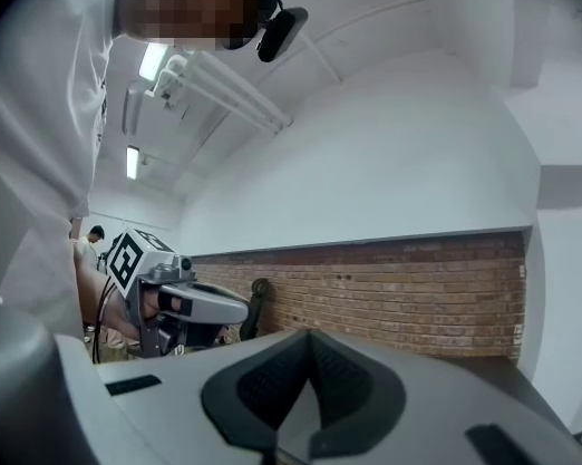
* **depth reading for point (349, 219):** 39.9 inches
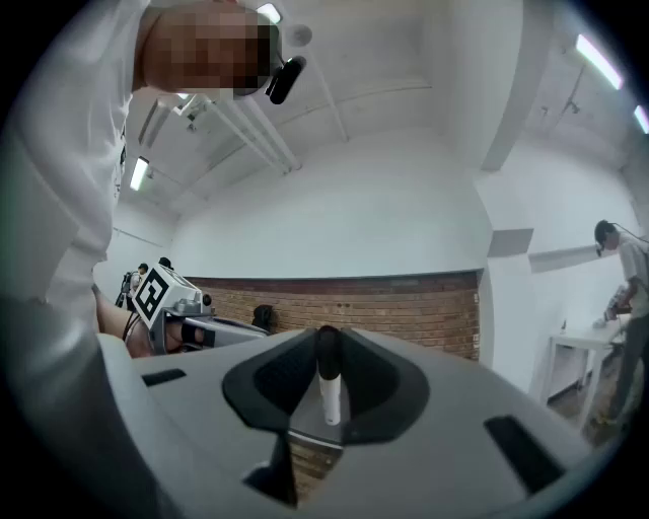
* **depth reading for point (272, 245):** 61.5 inches
